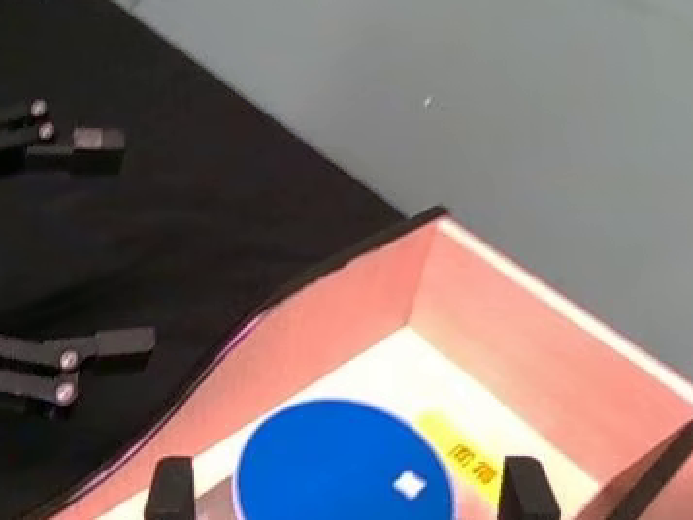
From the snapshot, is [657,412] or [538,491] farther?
[657,412]

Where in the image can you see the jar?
[342,491]

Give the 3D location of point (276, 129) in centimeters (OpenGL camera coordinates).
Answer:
(-5.3, 9.9, -57.4)

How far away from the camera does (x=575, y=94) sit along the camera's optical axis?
1.316 ft

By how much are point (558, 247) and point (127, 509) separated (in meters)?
0.298

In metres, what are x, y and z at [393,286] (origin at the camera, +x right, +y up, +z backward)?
(0.017, -0.009, -0.279)

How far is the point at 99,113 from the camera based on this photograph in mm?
551

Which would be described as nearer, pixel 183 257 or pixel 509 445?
pixel 509 445

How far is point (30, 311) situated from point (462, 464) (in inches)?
9.67

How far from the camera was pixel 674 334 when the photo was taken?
411mm

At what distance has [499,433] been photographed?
0.276 meters

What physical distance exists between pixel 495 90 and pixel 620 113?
0.246 ft

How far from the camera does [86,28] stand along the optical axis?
650 mm

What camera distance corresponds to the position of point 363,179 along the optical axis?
544mm

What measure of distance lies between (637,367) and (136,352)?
0.503 feet

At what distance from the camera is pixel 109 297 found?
1.354 feet

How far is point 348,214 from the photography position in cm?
50.9
